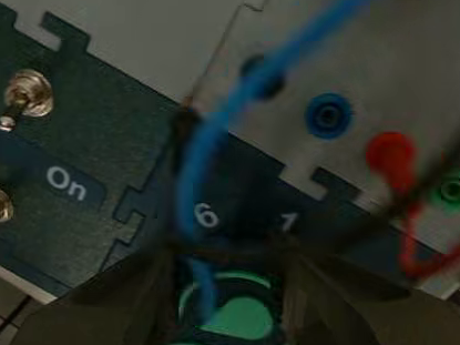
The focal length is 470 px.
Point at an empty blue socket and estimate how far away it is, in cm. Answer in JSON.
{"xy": [328, 114], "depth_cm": 14.4}
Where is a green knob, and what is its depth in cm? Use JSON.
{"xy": [236, 321], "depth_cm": 16.1}
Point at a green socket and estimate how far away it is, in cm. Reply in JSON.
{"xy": [456, 190], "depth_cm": 14.6}
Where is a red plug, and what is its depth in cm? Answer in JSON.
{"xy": [389, 151], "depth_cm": 14.2}
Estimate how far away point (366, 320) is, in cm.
8.1
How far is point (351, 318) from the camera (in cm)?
8.6
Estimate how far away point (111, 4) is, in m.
0.144
